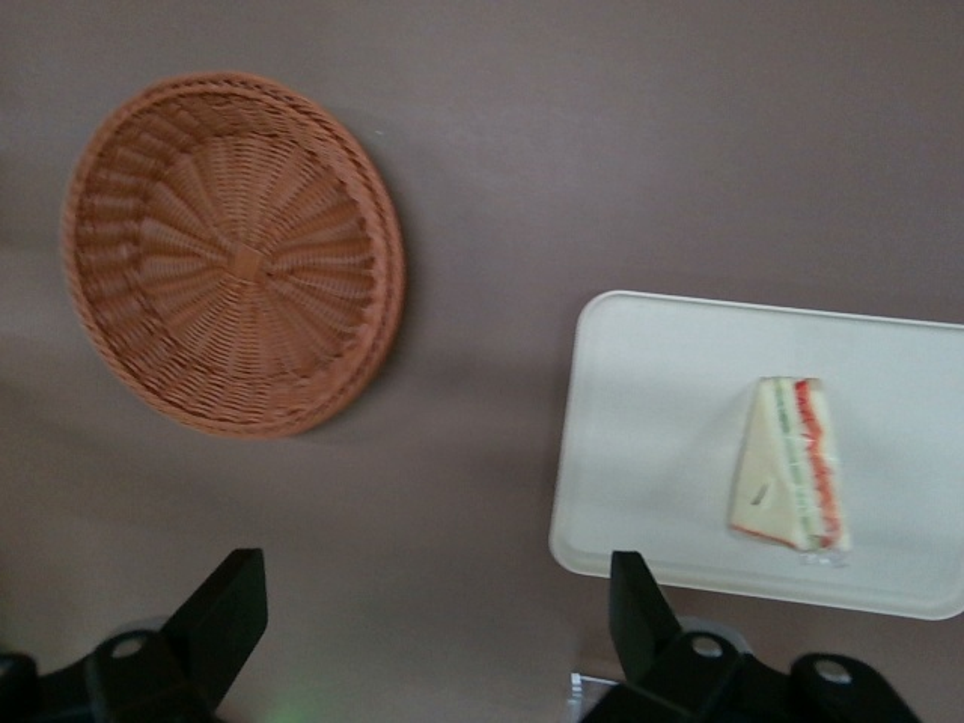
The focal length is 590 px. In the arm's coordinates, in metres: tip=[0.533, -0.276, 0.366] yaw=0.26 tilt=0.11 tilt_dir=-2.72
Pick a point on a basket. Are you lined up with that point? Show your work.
Basket: at (234, 271)
Where the gripper would land: (514, 353)
Gap right in the picture ≈ -0.248 m
Gap up in the picture ≈ 0.074 m
Picture right, in the arm's axes = (cos(yaw), sin(yaw)) = (cos(0.26), sin(0.26)) = (0.966, 0.257)
Picture up, in the arm's axes = (-sin(yaw), cos(yaw)) = (-0.257, 0.966)
Move = gap right · picture right + gap up · picture up = -0.248 · (0.966, 0.257) + 0.074 · (-0.257, 0.966) = (-0.259, 0.008) m
Target = tip + move = (0.533, -0.276) + (-0.259, 0.008) = (0.274, -0.268) m
Length of the move = √((-0.259)² + 0.008²) = 0.259 m
Lined up (within 0.02 m)? 0.259 ≥ 0.02, so no
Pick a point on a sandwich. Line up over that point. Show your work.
Sandwich: at (788, 482)
Where the gripper would land: (514, 353)
Gap right in the picture ≈ 0.212 m
Gap up in the picture ≈ -0.086 m
Picture right, in the arm's axes = (cos(yaw), sin(yaw)) = (cos(0.26), sin(0.26)) = (0.966, 0.257)
Picture up, in the arm's axes = (-sin(yaw), cos(yaw)) = (-0.257, 0.966)
Move = gap right · picture right + gap up · picture up = 0.212 · (0.966, 0.257) + (-0.086) · (-0.257, 0.966) = (0.227, -0.029) m
Target = tip + move = (0.533, -0.276) + (0.227, -0.029) = (0.760, -0.305) m
Length of the move = √(0.227² + (-0.029)²) = 0.229 m
Lined up before moving (within 0.02 m)? 0.229 ≥ 0.02, so no
